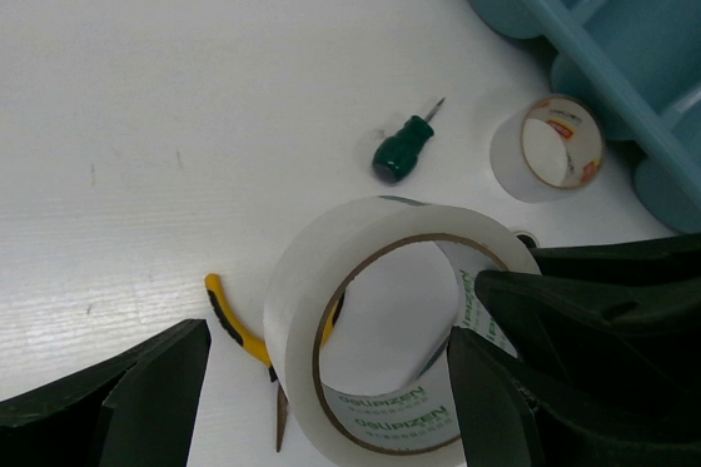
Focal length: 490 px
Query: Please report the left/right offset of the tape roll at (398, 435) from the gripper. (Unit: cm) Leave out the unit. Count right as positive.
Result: +2.6
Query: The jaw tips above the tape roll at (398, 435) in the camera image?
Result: yes
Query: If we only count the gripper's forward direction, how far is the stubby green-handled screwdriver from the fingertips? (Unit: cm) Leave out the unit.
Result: 24.0
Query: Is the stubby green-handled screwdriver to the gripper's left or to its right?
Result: right
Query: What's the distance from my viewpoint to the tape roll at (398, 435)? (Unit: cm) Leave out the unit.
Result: 18.2
